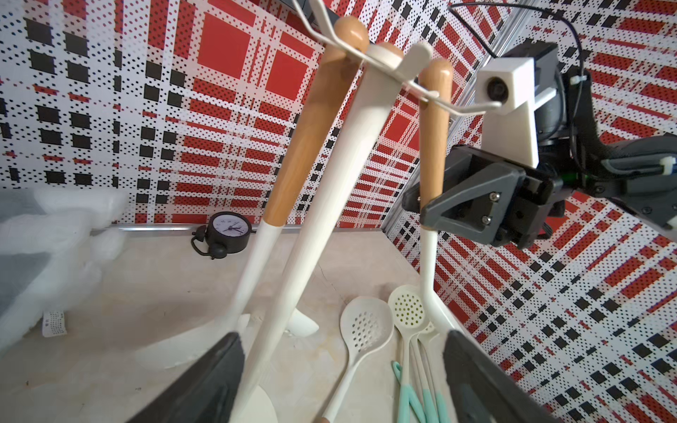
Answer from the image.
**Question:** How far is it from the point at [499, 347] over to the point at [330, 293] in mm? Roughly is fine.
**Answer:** 527

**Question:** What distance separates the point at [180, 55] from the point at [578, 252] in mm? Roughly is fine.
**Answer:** 897

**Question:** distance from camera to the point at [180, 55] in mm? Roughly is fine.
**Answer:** 368

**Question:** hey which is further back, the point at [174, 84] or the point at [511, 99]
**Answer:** point at [174, 84]

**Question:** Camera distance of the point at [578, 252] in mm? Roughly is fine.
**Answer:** 565

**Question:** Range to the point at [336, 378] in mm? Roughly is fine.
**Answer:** 402

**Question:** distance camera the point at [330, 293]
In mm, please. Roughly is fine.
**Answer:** 547

